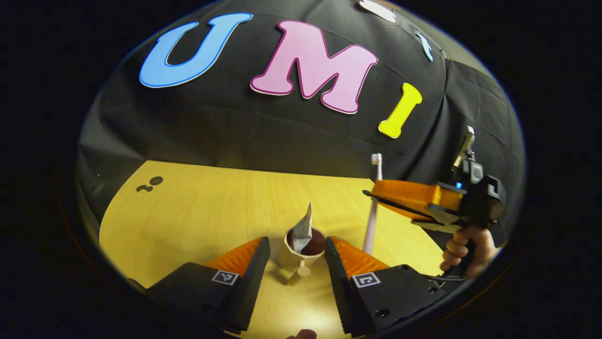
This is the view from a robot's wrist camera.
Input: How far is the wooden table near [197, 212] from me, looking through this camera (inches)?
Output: 12.0
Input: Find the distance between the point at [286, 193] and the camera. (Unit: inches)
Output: 19.0
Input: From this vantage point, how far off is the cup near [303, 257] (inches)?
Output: 7.2
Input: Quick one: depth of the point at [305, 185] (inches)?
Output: 21.9
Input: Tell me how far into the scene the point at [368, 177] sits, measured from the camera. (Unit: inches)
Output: 28.6
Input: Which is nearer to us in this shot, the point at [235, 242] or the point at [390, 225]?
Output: point at [235, 242]
